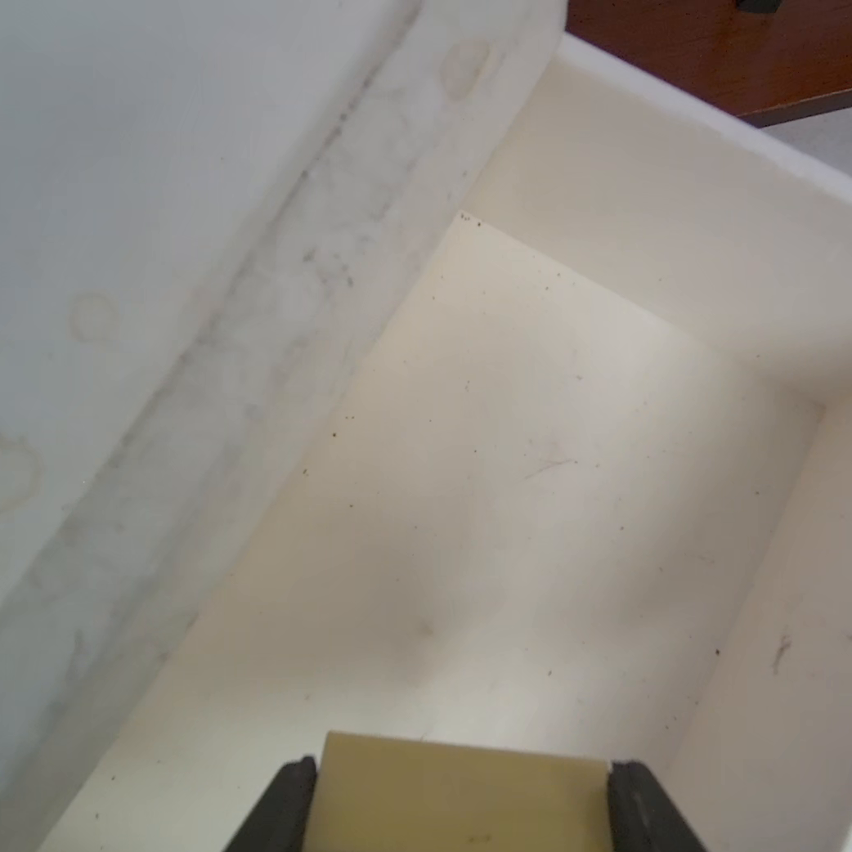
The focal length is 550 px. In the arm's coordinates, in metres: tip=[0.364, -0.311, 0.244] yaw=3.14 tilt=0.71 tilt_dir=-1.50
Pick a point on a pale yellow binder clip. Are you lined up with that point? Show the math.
Pale yellow binder clip: at (458, 816)
Spot straight below the gripper: (474, 794)
Offset right in the image ≈ -0.002 m
Offset up in the image ≈ 0.000 m
Image right, in the arm's axes = (cos(yaw), sin(yaw)) = (cos(3.14), sin(3.14)) = (-1.000, 0.002)
Image up, in the arm's axes = (-sin(yaw), cos(yaw)) = (-0.002, -1.000)
Move = offset right * image right + offset up * image up = -0.002 * (-1.000, 0.002) + 0.000 * (-0.002, -1.000) = (0.002, 0.000) m
Goal = tip + move = (0.364, -0.311) + (0.002, 0.000) = (0.366, -0.311) m
Length of the move = sqrt(0.002^2 + 0.000^2) = 0.002 m
Lined up (within 0.02 m)? 0.002 < 0.02, so yes
